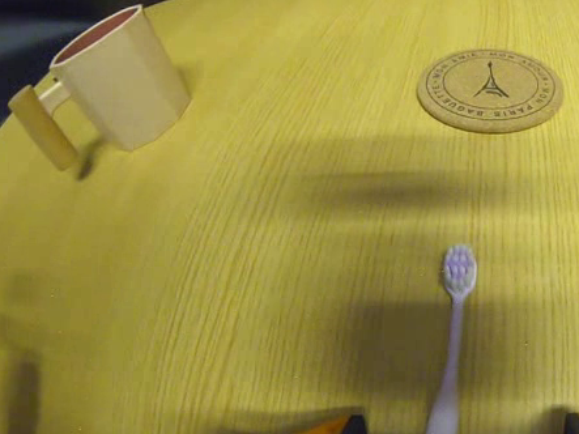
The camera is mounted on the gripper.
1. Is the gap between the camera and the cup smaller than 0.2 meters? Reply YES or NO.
NO
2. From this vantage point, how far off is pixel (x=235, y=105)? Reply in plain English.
0.305 meters.
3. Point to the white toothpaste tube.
I don't see the white toothpaste tube anywhere in the frame.
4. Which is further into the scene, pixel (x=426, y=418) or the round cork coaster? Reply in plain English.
The round cork coaster is more distant.
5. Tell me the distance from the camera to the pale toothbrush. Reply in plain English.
0.132 meters from the camera.
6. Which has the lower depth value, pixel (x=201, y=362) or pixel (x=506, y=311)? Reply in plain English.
The closer one is pixel (x=506, y=311).
